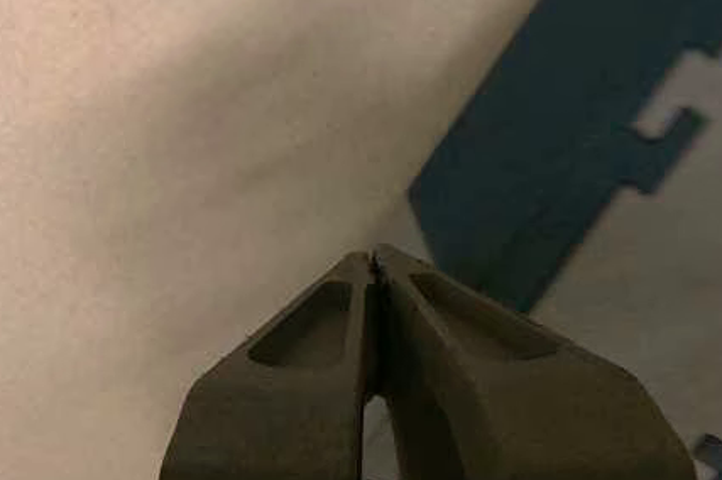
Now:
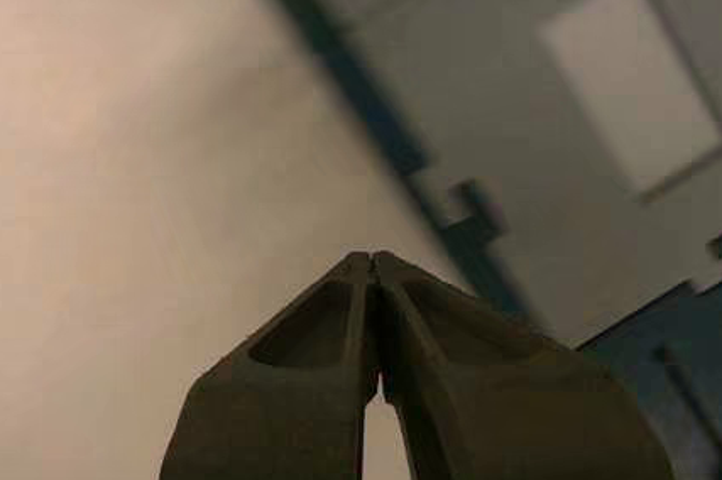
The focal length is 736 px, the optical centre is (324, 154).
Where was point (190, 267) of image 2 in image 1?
out of view
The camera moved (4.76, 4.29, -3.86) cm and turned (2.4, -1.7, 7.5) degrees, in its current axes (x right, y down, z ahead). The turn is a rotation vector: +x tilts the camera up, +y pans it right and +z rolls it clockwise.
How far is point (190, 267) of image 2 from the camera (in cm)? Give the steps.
Same point in image 1: out of view, so can't triangulate
Depth by eye ≈ 17.9 cm
